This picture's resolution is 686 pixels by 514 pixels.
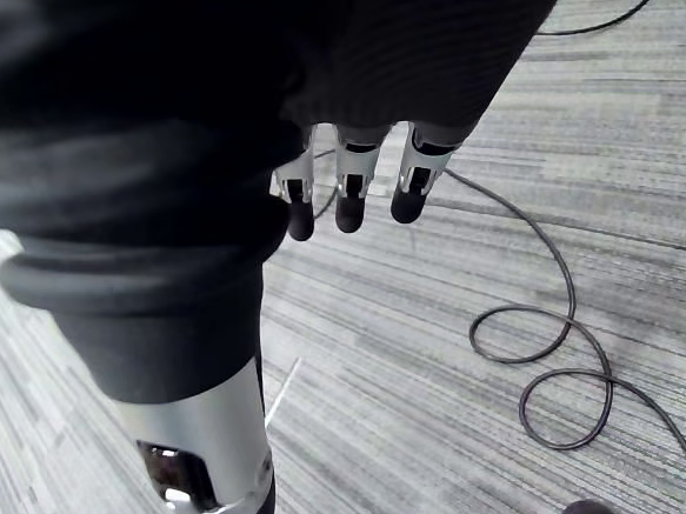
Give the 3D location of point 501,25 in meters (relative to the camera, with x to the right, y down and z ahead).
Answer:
(0.030, -0.043, 0.069)

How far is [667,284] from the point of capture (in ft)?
1.315

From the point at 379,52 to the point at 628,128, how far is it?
0.581 m

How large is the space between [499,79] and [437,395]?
442 millimetres

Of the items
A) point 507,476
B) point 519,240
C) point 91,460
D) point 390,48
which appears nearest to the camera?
point 390,48

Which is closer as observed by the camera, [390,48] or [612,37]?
[390,48]

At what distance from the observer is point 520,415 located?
412mm

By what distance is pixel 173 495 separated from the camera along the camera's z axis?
0.214ft

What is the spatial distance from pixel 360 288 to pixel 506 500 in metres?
0.320

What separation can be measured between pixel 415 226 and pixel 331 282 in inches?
6.56

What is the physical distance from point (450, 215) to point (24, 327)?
118.3 centimetres

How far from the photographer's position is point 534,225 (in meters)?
0.493

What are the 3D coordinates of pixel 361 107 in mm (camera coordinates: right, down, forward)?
(4, -35, 86)

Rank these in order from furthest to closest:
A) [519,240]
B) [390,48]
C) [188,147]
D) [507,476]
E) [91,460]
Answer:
[91,460], [519,240], [507,476], [390,48], [188,147]

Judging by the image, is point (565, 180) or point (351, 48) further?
point (565, 180)

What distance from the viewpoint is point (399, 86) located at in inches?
3.14

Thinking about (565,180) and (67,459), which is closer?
(565,180)

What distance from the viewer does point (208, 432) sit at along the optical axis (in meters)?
0.062

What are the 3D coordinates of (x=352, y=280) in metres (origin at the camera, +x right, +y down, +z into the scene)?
(0.014, 0.039, 0.585)

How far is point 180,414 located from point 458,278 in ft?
1.609

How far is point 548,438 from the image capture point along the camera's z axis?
396mm

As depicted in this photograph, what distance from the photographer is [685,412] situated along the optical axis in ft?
1.148

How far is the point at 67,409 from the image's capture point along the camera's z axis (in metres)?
0.771
